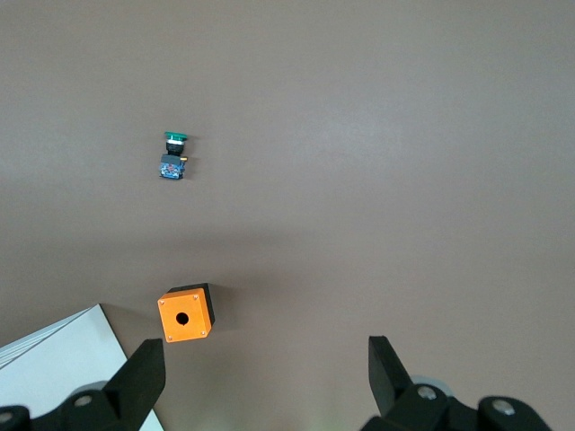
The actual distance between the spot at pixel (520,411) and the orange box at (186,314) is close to 57.2 centimetres.
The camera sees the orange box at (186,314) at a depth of 59.8 centimetres.
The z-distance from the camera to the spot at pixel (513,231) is 61.8 centimetres.
